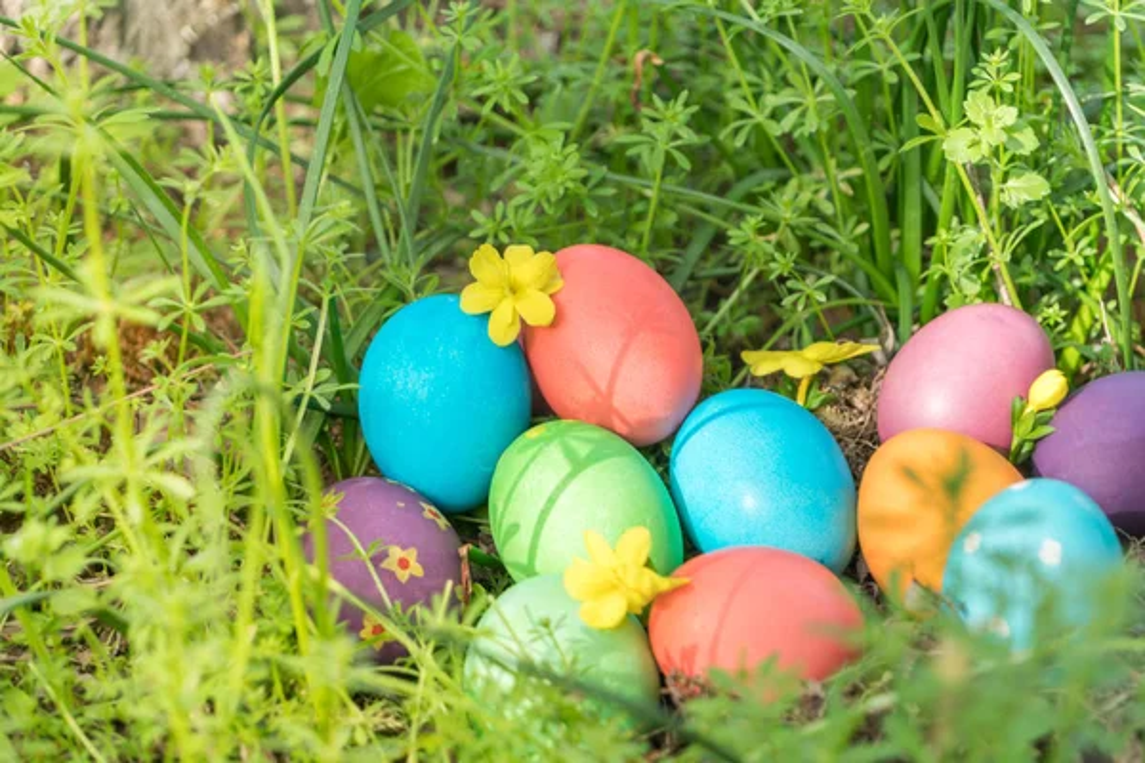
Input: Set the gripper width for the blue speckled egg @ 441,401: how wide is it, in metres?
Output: A gripper closing on the blue speckled egg @ 441,401 needs an opening of about 0.045 m.
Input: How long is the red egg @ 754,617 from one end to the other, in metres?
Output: Tip to tip, the red egg @ 754,617 measures about 0.049 m.
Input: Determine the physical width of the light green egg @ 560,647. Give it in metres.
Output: Edge to edge, the light green egg @ 560,647 spans 0.044 m.
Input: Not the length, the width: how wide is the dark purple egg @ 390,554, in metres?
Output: Side to side, the width of the dark purple egg @ 390,554 is about 0.046 m.
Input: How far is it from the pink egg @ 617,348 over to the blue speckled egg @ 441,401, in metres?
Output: The distance from the pink egg @ 617,348 to the blue speckled egg @ 441,401 is 0.048 m.
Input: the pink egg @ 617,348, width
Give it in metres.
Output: Edge to edge, the pink egg @ 617,348 spans 0.044 m.
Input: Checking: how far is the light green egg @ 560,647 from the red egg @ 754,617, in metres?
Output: Taking depth into account, the light green egg @ 560,647 and the red egg @ 754,617 are 0.046 m apart.
